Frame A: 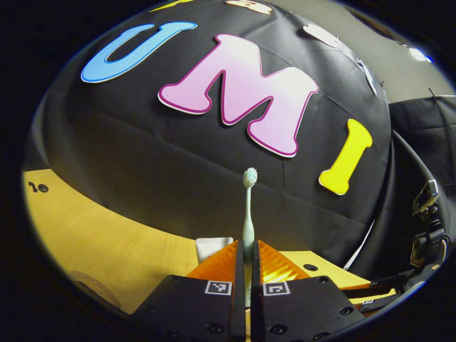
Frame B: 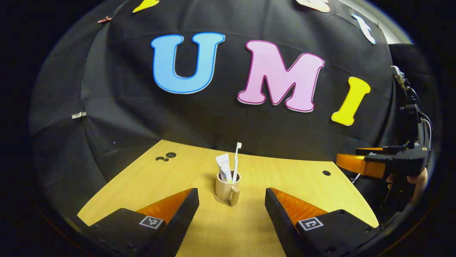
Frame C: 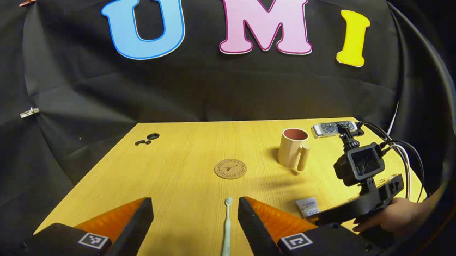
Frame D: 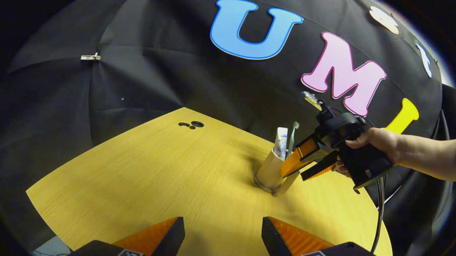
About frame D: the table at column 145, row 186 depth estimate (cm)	27.0
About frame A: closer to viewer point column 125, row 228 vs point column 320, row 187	point column 125, row 228
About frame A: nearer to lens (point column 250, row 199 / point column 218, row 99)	point column 218, row 99
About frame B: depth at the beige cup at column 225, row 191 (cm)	39.9
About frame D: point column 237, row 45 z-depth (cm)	54.3
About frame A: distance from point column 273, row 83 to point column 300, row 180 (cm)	30.0
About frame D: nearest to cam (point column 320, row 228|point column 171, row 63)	point column 320, row 228
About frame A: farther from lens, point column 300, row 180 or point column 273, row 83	point column 300, row 180
